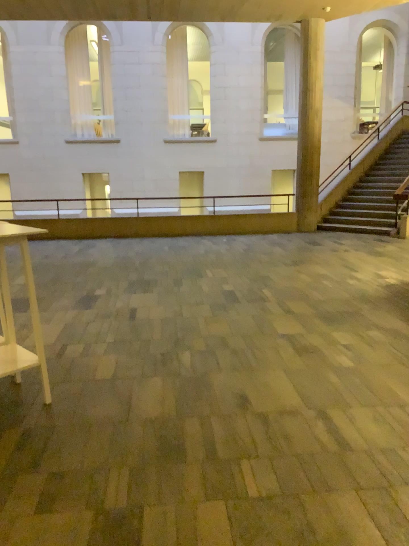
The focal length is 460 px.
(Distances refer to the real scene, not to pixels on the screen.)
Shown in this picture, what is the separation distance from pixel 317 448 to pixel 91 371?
71.4 inches

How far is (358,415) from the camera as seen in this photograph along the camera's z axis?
2863 millimetres

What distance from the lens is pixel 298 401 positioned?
3053 mm

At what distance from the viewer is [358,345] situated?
396cm

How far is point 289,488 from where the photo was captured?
222cm

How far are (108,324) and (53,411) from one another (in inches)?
64.6

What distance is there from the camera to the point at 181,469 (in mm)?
2379

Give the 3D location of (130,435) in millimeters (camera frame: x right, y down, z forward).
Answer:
(-435, 991, 2689)

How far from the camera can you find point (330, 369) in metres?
3.52

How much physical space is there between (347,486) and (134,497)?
1.04m

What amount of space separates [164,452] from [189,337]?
1.74 metres

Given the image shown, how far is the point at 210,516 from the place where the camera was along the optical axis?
2.06 metres

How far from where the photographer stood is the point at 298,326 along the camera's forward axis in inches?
174

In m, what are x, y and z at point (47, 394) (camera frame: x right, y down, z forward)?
(-1.04, 0.85, 3.03)

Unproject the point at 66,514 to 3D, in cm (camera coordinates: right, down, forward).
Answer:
(-63, 112, 208)

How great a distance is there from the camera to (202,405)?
302cm

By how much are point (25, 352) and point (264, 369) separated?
1760 mm
